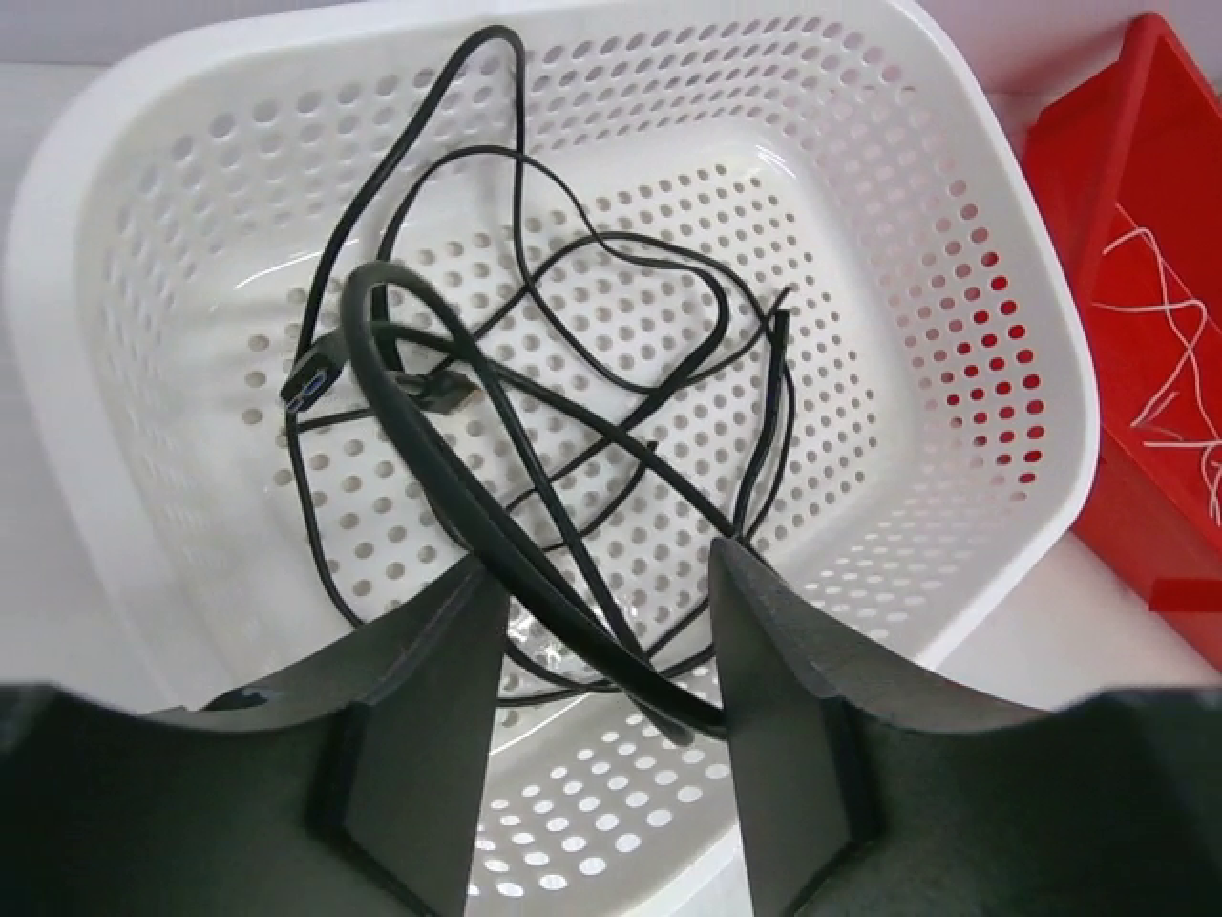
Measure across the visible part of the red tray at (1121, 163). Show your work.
True span ≈ 31.1 cm
Opposite edges: (1122, 46), (1122, 577)
Span in the image = 577 − 46 = 531 px
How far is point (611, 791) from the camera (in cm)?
23.2
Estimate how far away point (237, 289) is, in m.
0.236
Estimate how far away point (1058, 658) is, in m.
0.419
